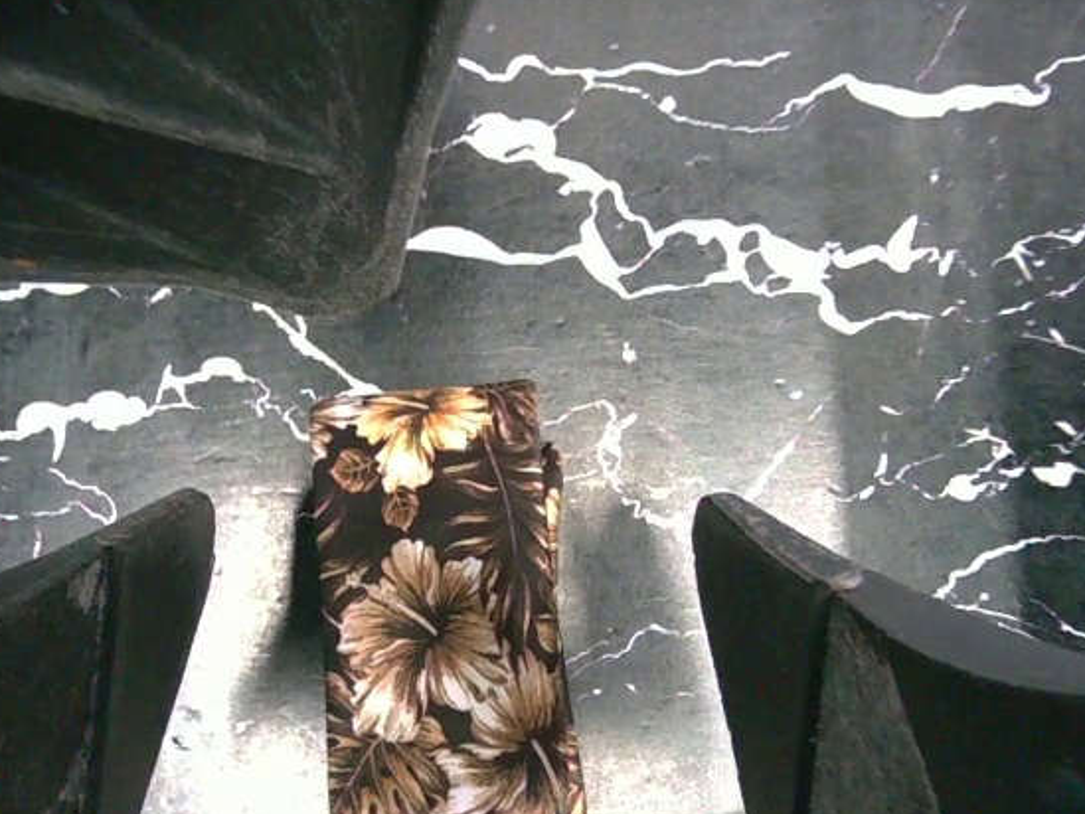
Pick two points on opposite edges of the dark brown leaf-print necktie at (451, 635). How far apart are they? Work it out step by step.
Physical size ≈ 3.9 cm
Edges: (326, 646), (559, 626)
Size in pixels = √((559 − 326)² + (646 − 626)²) = 234 px
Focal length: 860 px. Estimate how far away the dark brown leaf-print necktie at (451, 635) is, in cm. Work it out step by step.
Depth = focal length × physical size / size in pixels = 860 × 3.9 / 234 = 14.3 cm
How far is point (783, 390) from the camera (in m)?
0.195
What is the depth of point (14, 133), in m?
0.075
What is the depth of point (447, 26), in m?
0.075
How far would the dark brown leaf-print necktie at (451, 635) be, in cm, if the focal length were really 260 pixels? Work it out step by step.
Depth = focal length × physical size / size in pixels = 260 × 3.9 / 234 = 4.3 cm
